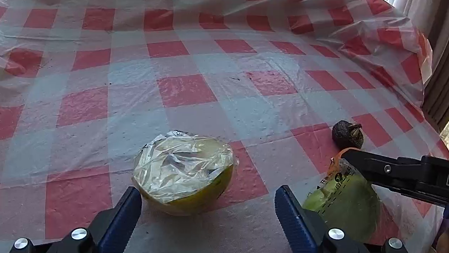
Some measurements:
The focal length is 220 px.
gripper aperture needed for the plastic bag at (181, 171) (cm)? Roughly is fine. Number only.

6

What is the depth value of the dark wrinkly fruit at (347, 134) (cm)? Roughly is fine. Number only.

19

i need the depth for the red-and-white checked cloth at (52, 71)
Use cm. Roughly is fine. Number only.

24

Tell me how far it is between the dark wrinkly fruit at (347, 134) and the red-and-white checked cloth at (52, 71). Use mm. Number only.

372

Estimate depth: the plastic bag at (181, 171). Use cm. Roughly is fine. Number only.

12

